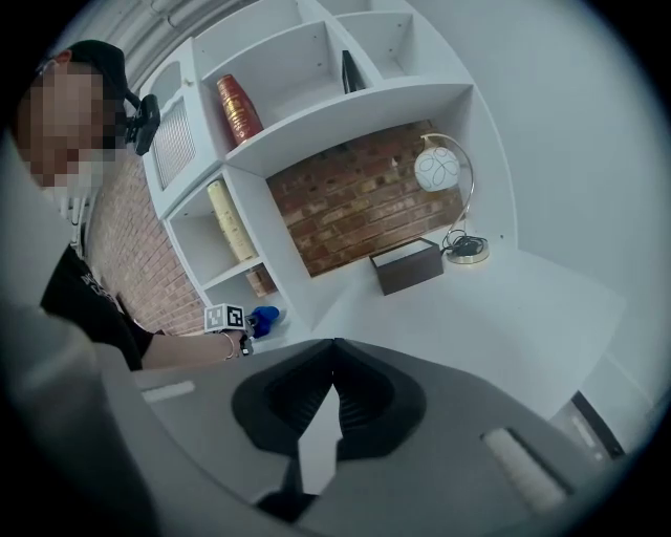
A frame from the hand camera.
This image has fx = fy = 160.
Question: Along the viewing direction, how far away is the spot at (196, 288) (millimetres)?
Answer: 414mm

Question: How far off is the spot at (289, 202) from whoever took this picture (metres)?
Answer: 0.622m

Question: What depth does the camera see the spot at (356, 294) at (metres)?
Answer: 0.545m

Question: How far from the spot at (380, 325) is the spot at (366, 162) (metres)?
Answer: 0.590m

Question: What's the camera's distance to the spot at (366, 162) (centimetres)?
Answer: 56.4cm

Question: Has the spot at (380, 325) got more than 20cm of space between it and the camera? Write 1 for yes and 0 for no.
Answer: 1

